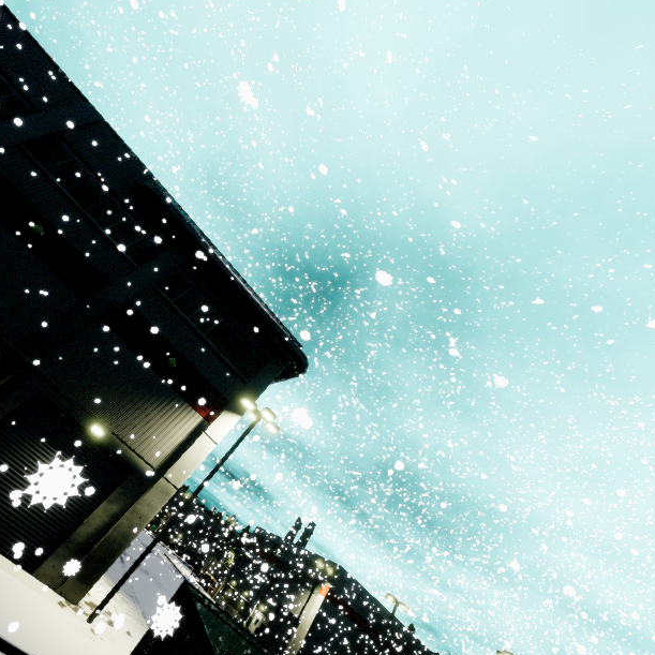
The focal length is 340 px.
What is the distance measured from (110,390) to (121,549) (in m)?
6.50

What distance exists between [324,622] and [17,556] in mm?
41945

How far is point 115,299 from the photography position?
16161mm

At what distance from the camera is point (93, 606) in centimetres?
1411

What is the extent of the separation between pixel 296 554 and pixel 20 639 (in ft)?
146

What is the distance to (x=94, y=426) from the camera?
14.5 m

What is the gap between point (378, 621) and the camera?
41.2m

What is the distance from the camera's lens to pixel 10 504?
1289 centimetres

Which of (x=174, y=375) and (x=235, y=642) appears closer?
(x=235, y=642)

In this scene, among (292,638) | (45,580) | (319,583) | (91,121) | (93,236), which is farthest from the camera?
(319,583)

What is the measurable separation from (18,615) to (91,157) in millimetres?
18496

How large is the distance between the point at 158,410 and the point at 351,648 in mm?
40714

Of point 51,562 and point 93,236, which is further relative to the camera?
point 93,236

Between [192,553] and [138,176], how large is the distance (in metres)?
78.9

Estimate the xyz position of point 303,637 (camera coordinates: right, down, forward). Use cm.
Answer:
(-248, 3254, 3555)

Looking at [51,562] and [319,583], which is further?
[319,583]

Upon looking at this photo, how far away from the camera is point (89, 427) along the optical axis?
14.6 m

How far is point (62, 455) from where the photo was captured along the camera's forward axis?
1410 centimetres

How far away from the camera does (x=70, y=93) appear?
1752 centimetres

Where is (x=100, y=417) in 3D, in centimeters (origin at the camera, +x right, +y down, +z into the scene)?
(-979, 390, 1486)

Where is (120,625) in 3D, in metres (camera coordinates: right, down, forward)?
(-3.72, 5.36, 6.14)

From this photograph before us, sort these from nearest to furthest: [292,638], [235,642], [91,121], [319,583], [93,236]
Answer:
[235,642], [93,236], [91,121], [292,638], [319,583]

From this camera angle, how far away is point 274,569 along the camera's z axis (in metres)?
46.5
